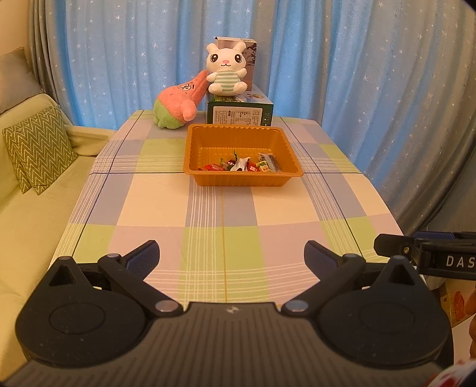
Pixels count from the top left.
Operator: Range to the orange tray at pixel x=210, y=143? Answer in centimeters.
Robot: It's about 64.2cm away.
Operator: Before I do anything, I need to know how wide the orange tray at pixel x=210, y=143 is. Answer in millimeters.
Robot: Just about 276mm.
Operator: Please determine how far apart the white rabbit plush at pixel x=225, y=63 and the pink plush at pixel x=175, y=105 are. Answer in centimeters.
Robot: ~21.1cm
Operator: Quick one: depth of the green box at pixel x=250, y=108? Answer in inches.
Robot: 25.9in.
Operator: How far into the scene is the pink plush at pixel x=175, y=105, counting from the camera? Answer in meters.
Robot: Estimated at 0.679m.
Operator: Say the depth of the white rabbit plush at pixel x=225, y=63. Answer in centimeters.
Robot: Somewhere near 60.1cm.
